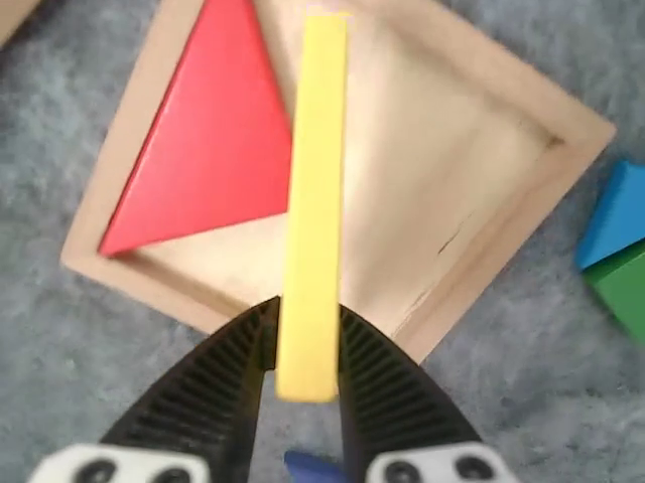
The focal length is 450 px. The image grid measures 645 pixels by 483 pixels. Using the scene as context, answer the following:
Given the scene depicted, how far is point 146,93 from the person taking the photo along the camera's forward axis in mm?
125

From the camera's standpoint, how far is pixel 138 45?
12.8cm

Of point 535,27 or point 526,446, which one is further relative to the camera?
point 526,446

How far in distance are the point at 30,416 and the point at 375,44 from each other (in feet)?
0.63

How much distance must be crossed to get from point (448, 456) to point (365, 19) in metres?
0.11

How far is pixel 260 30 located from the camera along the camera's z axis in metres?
0.12

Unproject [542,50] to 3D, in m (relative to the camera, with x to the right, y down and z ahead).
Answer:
(0.059, -0.054, 0.129)

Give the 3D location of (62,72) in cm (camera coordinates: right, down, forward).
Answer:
(-7.8, -4.9, 13.1)

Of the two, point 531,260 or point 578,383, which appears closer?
point 531,260

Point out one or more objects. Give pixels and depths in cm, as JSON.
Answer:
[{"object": "square wooden tray", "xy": [564, 141], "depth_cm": 13.1}, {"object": "large red triangle", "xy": [213, 141], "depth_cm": 13.0}]

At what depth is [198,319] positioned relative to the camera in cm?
15.4

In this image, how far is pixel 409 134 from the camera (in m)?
0.14

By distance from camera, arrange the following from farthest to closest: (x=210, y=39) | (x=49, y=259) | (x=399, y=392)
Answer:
(x=49, y=259) > (x=210, y=39) > (x=399, y=392)

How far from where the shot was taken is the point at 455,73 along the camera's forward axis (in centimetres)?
12.8

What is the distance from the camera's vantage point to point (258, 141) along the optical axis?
5.14 inches

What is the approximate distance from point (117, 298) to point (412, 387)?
4.54 inches

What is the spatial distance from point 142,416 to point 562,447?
0.18 meters

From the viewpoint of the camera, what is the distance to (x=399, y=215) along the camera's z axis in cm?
14.7
